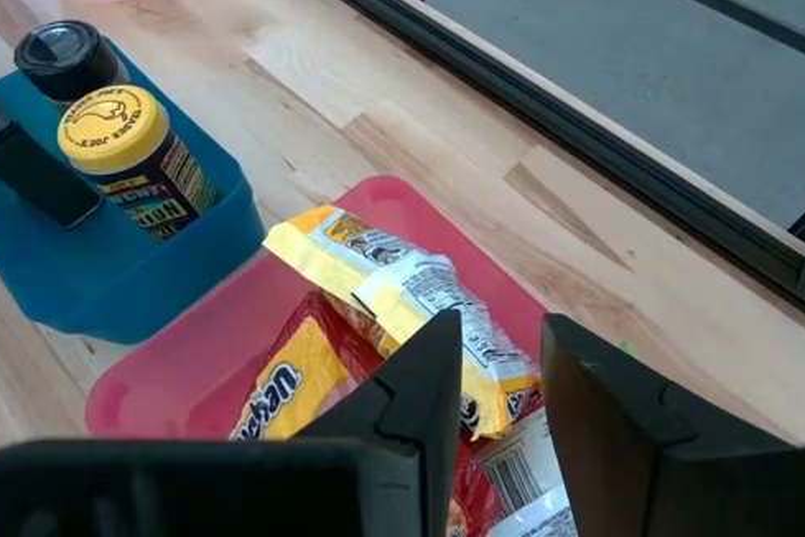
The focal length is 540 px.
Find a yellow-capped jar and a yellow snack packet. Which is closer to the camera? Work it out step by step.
Yellow-capped jar: pixel (120, 144), depth ≈ 25.1 cm
Yellow snack packet: pixel (366, 266), depth ≈ 20.5 cm
Comparison: 20.5 < 25.1
Answer: yellow snack packet
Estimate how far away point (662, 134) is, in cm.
147.1
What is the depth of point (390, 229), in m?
0.304
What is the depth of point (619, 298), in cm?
32.7
